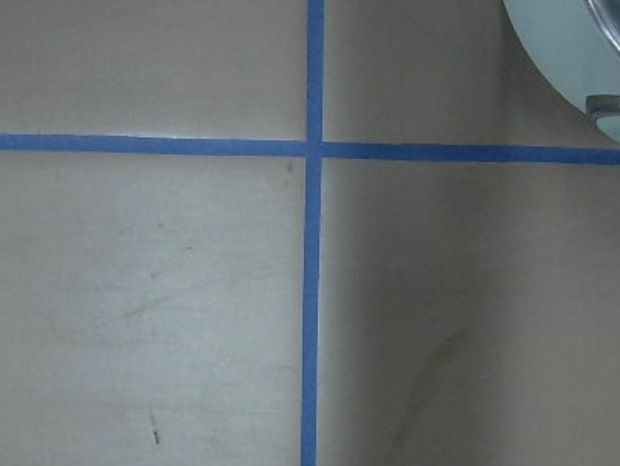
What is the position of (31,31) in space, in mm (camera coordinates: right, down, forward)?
(-166, -121, 443)

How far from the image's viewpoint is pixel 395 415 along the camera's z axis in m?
0.473

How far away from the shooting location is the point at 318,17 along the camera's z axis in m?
0.433

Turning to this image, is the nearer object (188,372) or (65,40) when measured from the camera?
(65,40)

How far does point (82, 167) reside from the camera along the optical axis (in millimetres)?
456

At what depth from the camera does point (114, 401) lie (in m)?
0.481

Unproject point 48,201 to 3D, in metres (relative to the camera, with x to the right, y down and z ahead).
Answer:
(-0.163, -0.020, 0.461)

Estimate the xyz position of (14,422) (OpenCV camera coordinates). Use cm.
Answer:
(-19.5, 12.5, 48.7)

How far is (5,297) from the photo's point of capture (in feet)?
1.550

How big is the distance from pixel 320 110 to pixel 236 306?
0.136m

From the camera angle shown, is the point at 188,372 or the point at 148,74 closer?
the point at 148,74

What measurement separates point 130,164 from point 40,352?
138 mm

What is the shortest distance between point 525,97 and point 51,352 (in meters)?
0.344

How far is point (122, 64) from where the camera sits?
0.444 meters

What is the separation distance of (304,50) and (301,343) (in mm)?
186

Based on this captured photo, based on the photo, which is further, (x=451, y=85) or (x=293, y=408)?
(x=293, y=408)

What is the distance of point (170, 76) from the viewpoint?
0.444 meters

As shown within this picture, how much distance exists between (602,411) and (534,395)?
0.048m

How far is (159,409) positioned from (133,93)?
0.205 metres

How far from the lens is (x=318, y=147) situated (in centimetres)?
44.6

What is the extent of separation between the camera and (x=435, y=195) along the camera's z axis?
1.467 ft
